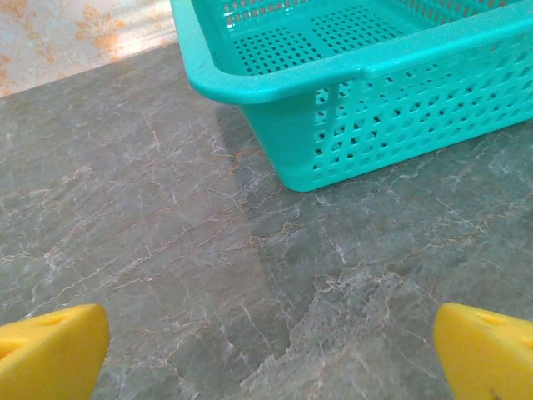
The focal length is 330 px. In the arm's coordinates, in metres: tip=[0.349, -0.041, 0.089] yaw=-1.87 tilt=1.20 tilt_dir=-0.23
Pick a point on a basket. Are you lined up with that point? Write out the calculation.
Basket: pixel (275, 83)
Going straight down, the gripper lands at: (302, 382)
Gap right in the image ~ 0.008 m (measured parallel to the ground, though from here the point appears left of the landing spot)
Gap up in the image ~ 0.072 m
Image right, in the arm's axes = (cos(yaw), sin(yaw)) = (cos(-1.87), sin(-1.87)) = (-0.295, -0.956)
Image up, in the arm's axes = (-sin(yaw), cos(yaw)) = (0.956, -0.295)
Move = gap right * image right + gap up * image up = 0.008 * (-0.295, -0.956) + 0.072 * (0.956, -0.295) = (0.066, -0.029) m
Target = tip + move = (0.349, -0.041) + (0.066, -0.029) = (0.415, -0.070) m
Distance to move = sqrt(0.066**2 + (-0.029)**2) = 0.072 m
Lined up (within 0.02 m)? 0.072 >= 0.02, so no
